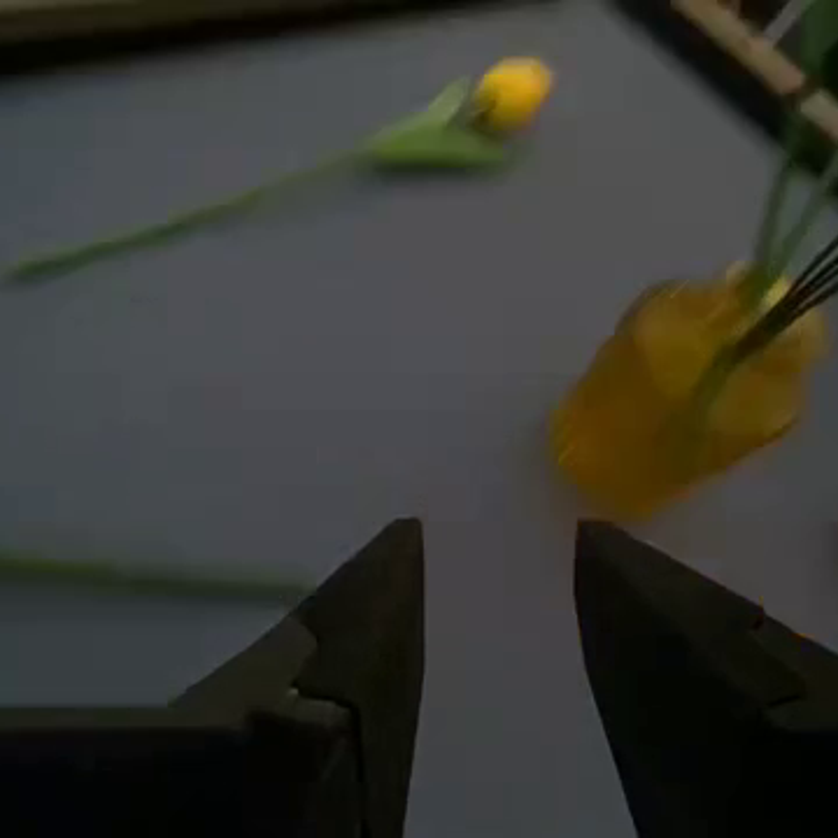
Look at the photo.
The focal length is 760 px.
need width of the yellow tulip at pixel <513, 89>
~4.4 centimetres
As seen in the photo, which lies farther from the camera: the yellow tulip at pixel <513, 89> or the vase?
The yellow tulip
